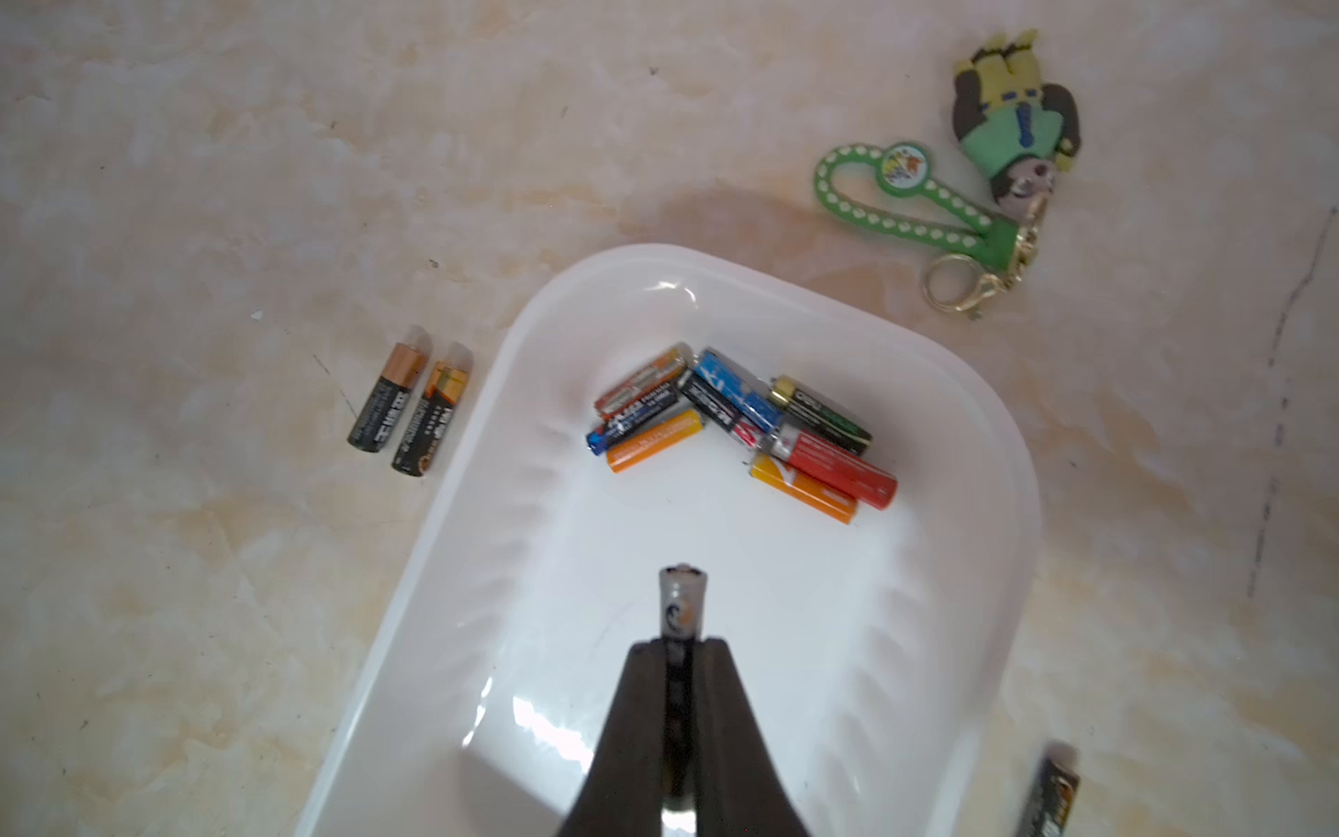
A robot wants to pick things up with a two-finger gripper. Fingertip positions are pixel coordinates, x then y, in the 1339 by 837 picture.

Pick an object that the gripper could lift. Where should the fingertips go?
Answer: [[361, 477], [431, 326]]

